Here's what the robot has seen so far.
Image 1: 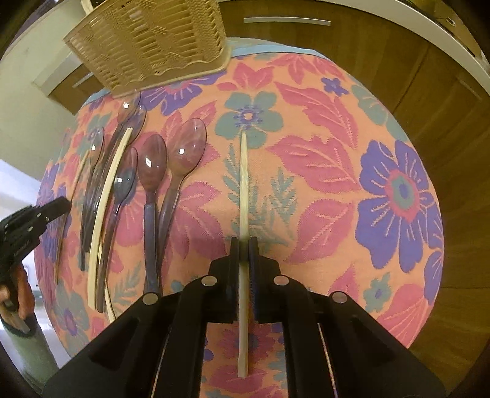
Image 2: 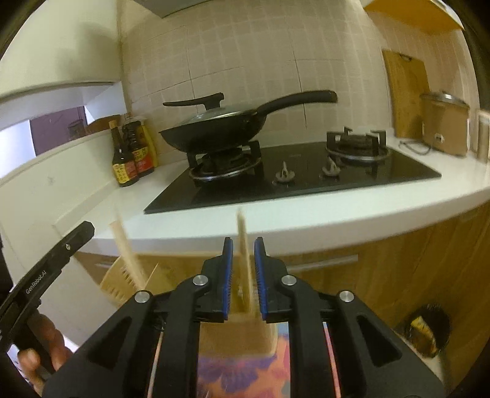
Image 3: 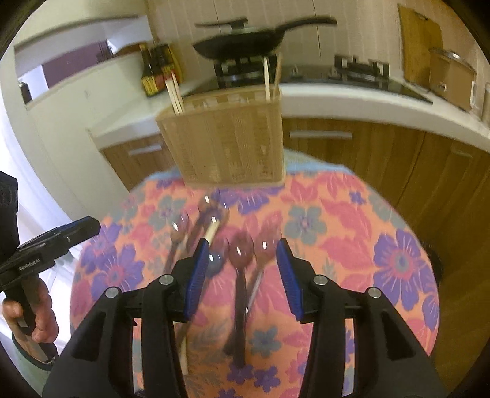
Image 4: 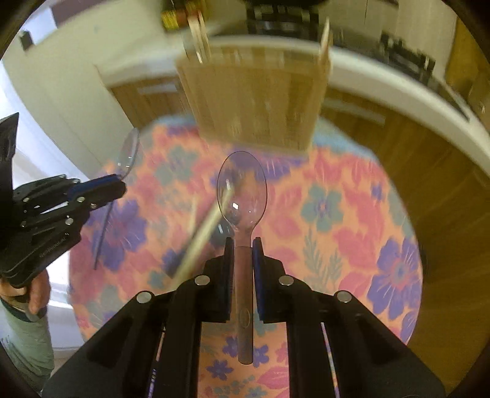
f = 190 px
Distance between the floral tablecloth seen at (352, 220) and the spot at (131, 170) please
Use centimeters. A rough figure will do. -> 36 cm
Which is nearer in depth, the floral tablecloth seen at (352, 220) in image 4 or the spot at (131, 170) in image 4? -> the floral tablecloth seen at (352, 220) in image 4
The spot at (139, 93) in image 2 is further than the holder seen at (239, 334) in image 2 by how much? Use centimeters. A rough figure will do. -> 57 cm
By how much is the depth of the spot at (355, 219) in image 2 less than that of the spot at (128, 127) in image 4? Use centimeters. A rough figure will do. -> 34 cm
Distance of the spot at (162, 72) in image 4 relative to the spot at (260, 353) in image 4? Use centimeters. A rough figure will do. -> 56 cm
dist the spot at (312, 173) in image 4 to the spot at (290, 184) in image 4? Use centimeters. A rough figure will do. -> 4 cm
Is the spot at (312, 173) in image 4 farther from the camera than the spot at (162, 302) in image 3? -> yes
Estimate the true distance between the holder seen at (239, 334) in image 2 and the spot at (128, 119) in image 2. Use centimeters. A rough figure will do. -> 86 cm
